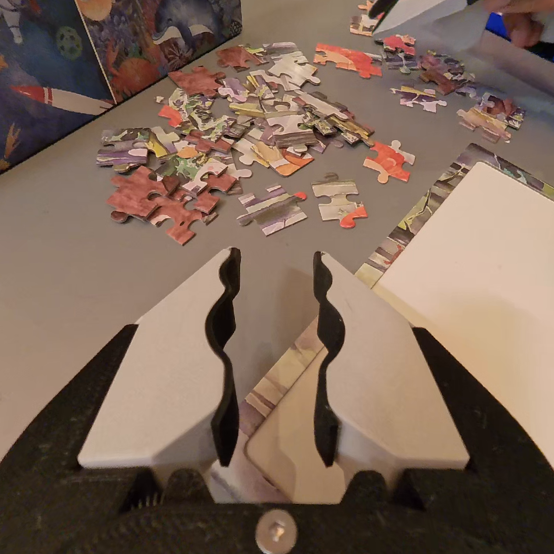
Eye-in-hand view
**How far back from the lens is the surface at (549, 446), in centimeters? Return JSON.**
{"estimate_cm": 16.6}

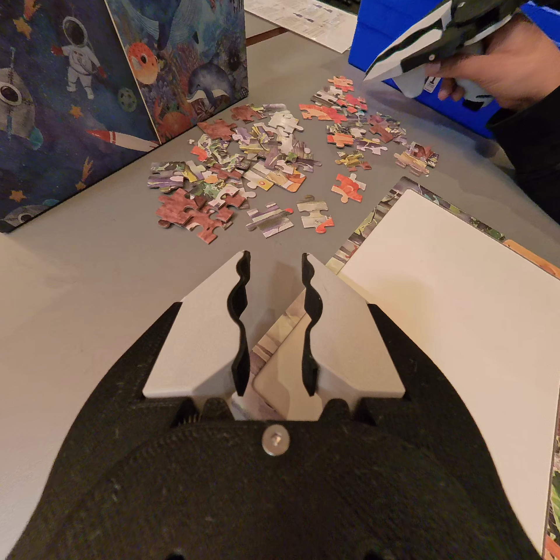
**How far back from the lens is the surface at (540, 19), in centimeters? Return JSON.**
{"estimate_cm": 37.2}

